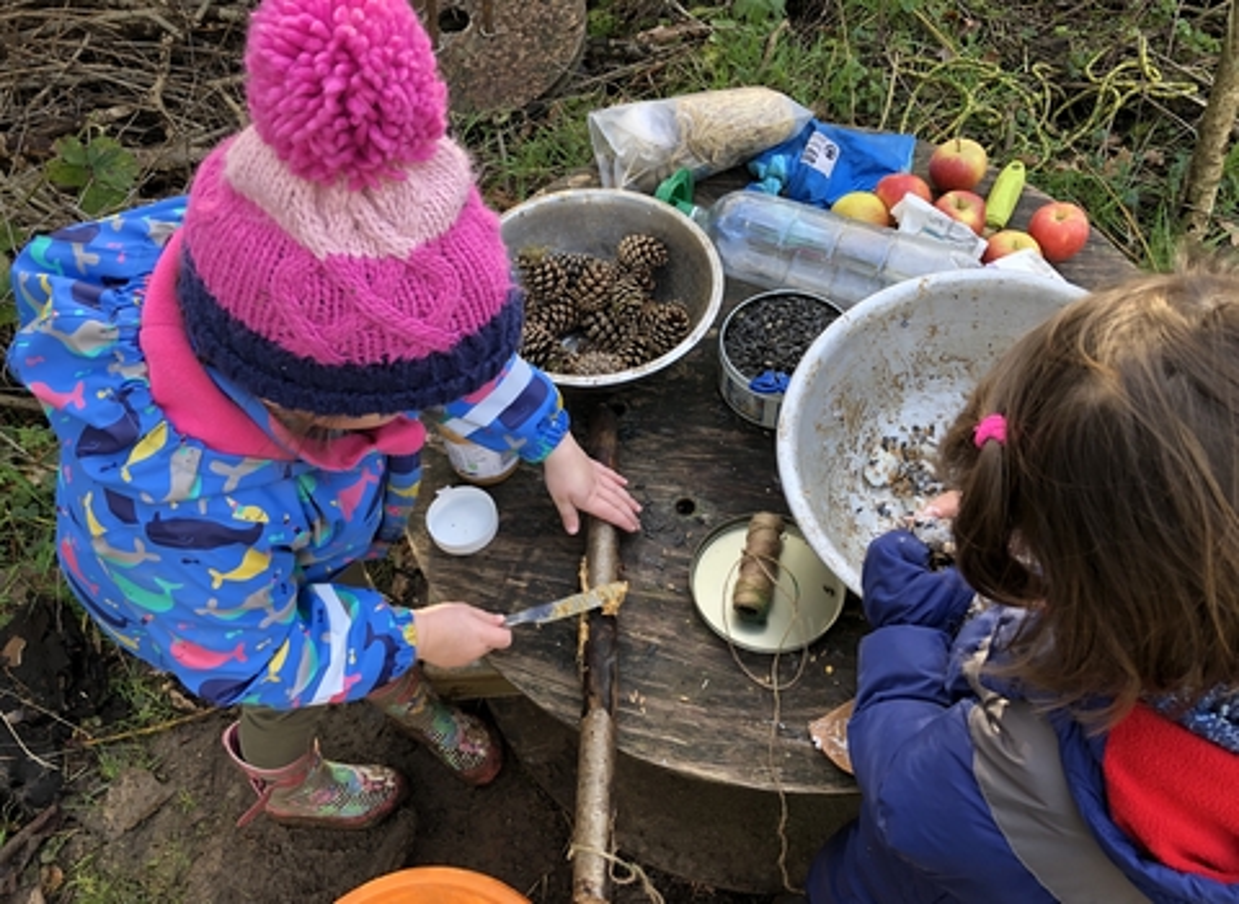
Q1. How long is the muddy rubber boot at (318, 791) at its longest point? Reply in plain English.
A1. In real life, the muddy rubber boot at (318, 791) is about 0.6 ft long.

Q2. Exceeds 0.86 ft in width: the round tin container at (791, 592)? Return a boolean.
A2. False

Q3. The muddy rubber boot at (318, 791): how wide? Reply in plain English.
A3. The muddy rubber boot at (318, 791) is roughly 0.3 ft across.

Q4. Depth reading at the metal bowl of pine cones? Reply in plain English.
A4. Measured from the camera, the metal bowl of pine cones is 4.4 ft away.

